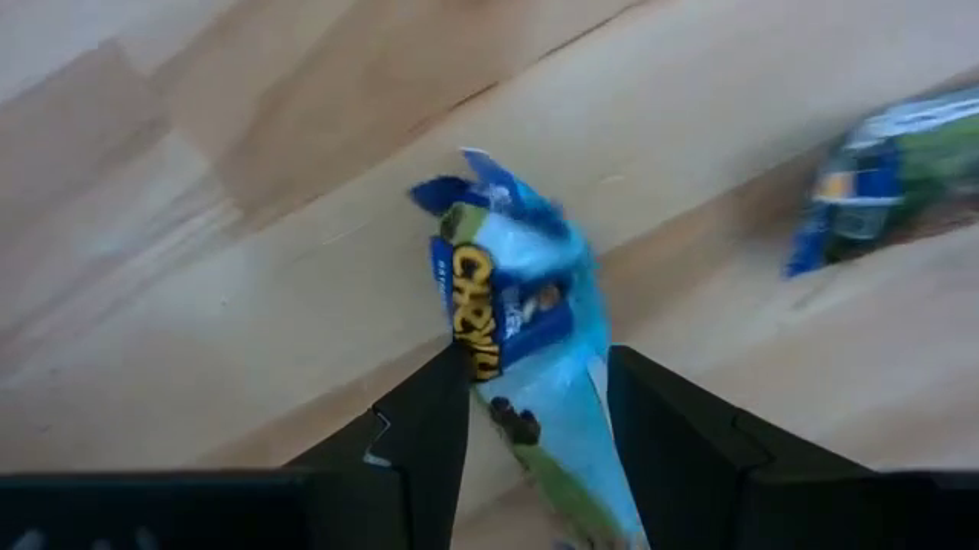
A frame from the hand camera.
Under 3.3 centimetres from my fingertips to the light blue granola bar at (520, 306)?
yes
